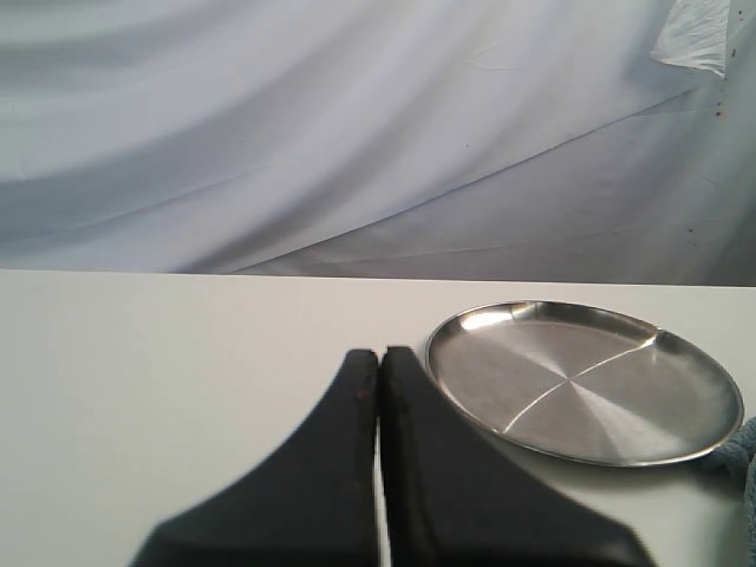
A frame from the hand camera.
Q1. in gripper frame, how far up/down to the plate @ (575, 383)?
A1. Move 193 mm down.

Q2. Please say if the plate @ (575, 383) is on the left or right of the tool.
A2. Easy: right.

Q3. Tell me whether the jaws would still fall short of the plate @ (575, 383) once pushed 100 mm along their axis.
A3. Yes

